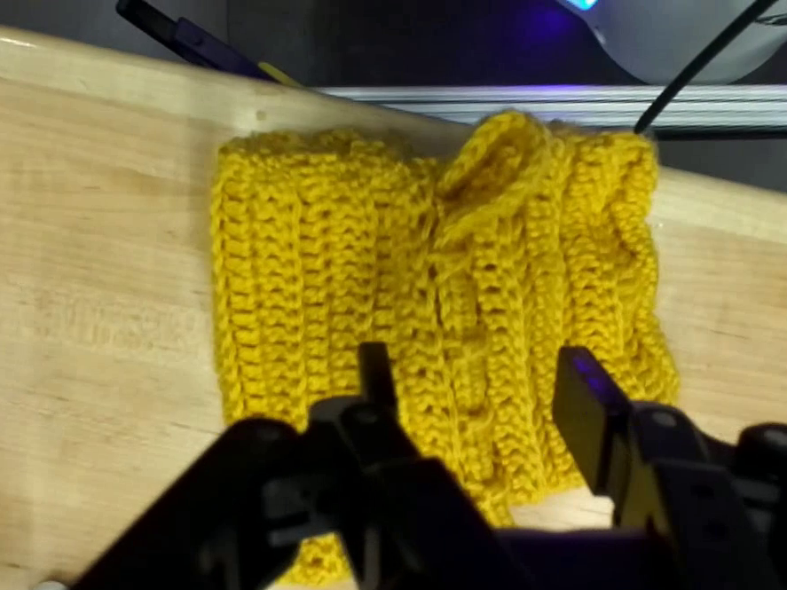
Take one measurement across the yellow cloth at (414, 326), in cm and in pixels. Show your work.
Actual size ≈ 17.1 cm
Endpoints: (216, 344), (653, 305)
Size in the image = sqrt((653 - 216)^2 + (344 - 305)^2) = 439 px
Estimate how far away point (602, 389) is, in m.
0.15
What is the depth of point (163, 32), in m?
0.46
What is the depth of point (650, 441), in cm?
12.1
